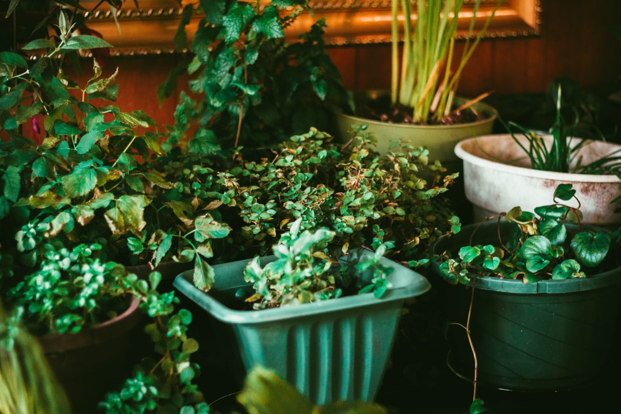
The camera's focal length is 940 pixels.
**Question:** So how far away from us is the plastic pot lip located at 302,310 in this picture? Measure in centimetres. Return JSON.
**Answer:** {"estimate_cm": 73}

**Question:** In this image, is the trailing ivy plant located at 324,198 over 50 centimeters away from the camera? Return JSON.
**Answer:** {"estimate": true}

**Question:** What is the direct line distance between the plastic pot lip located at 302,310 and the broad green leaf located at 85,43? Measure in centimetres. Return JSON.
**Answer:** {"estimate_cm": 30}

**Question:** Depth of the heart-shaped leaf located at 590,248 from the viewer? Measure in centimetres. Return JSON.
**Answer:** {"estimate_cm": 87}

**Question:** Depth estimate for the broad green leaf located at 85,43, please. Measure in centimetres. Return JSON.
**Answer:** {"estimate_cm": 80}

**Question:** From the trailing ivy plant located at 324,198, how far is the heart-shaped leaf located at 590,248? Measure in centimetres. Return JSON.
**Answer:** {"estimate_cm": 25}

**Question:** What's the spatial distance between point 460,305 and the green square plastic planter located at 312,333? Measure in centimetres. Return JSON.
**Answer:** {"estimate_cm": 21}

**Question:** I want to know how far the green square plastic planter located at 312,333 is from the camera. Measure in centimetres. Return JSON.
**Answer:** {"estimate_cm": 76}

